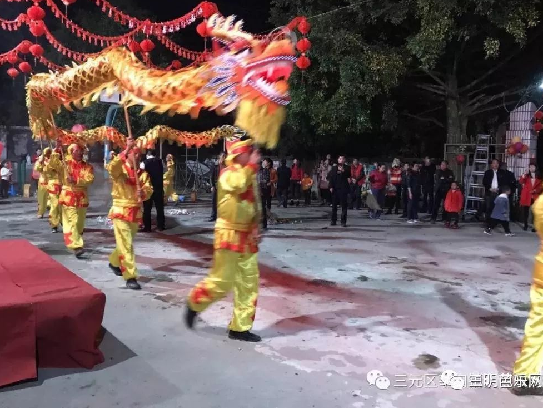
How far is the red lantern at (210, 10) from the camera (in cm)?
835.9
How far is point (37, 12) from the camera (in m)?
8.000
